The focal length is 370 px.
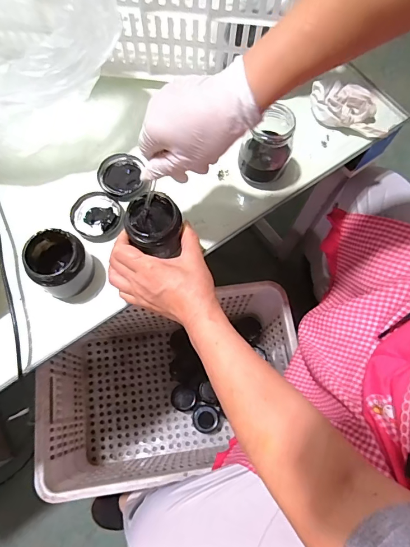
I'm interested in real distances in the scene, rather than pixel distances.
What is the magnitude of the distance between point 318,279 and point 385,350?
46.9 centimetres

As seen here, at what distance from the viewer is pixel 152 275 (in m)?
0.398

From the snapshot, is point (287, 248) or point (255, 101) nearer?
point (255, 101)

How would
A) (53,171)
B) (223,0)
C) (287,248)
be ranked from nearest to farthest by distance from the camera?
(223,0) → (53,171) → (287,248)

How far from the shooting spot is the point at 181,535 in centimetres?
46.7

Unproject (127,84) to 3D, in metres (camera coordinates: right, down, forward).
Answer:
(-0.117, -0.287, 0.560)

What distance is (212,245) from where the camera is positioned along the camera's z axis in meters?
0.478

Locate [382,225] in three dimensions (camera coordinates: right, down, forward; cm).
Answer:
(29.6, -8.1, 61.7)

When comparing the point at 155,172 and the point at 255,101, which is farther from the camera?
the point at 155,172

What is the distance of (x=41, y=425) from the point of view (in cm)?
70.1

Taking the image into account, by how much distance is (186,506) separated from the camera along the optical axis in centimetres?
48.3

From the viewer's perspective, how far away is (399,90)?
1428 millimetres

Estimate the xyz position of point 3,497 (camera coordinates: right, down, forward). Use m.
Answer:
(-0.487, 0.541, 0.891)

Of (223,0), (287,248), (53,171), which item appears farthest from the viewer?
(287,248)

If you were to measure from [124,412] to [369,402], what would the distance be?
678mm

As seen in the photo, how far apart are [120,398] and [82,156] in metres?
0.669

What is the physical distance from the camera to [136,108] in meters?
0.559

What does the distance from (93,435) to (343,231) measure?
2.545ft

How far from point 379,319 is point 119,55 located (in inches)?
22.43

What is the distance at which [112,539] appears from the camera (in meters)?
0.893

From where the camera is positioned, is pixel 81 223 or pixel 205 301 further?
pixel 81 223

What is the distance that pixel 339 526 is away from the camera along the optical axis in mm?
240

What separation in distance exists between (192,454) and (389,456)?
0.618 metres
